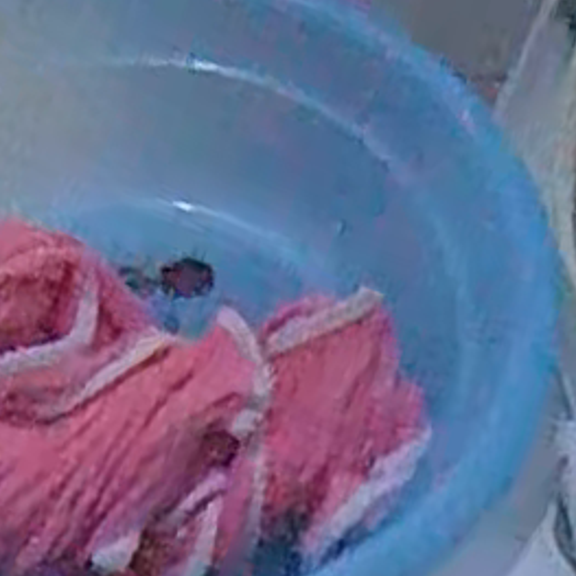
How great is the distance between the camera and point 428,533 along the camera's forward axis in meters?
0.564

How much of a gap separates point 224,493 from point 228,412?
3.6cm

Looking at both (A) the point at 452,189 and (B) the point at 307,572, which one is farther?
(A) the point at 452,189

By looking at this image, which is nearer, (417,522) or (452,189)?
(417,522)

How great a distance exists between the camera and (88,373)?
0.579 meters

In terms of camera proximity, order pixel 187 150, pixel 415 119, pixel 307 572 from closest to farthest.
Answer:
1. pixel 307 572
2. pixel 415 119
3. pixel 187 150

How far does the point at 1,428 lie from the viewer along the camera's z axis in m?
0.572

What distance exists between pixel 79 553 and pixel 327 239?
0.672 feet

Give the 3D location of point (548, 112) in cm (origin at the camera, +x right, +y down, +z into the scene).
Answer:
(10.4, -7.1, 56.6)

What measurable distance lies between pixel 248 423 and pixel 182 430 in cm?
2.8

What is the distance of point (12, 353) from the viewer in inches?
22.51

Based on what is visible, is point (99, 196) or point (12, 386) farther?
point (99, 196)

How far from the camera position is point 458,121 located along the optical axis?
0.598 metres

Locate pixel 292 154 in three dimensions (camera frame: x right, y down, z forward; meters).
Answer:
(0.002, -0.065, 0.672)

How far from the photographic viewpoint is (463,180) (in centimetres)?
60.9

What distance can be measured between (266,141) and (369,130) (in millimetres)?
67

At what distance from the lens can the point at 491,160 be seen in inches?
23.48

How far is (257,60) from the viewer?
2.166 ft

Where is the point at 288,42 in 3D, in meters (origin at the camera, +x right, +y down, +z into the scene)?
(0.000, -0.114, 0.640)

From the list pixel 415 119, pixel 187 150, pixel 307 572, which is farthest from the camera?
pixel 187 150

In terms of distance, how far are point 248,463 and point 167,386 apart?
4.7 centimetres

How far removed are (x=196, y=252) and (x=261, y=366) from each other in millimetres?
168

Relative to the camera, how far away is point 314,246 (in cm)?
69.2
